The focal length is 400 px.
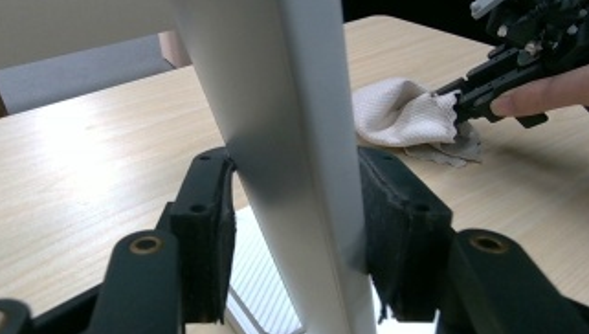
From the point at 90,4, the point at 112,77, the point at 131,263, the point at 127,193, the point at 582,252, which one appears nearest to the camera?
the point at 131,263

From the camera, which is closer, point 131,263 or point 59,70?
point 131,263

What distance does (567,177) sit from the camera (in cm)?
33.7

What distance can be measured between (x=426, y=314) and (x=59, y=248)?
267mm

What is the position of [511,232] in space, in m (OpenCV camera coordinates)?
(0.148, 0.044, 0.287)

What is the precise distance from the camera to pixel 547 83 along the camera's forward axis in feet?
0.865

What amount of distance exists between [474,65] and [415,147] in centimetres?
21.7

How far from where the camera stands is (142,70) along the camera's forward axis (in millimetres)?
2080

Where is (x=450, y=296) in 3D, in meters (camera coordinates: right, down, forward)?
(0.027, 0.023, 0.074)

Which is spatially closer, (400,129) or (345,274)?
(345,274)

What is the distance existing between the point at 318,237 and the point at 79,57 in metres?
2.565

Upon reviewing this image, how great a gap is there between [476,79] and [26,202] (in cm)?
37.3

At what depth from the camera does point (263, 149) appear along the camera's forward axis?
78 millimetres

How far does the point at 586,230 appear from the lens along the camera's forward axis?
290 millimetres

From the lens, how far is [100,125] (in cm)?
39.8

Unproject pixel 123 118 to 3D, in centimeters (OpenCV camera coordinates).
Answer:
(-18.3, -5.2, 41.0)

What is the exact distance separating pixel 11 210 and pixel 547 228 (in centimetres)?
39.7

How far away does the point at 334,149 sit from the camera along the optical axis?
0.064 m

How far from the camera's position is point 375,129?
0.365 meters

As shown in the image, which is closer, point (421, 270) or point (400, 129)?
point (421, 270)

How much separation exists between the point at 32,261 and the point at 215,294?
0.246 metres

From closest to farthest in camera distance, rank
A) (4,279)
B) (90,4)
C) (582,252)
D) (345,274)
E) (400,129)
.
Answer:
(345,274) → (4,279) → (582,252) → (400,129) → (90,4)

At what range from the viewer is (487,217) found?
0.298m
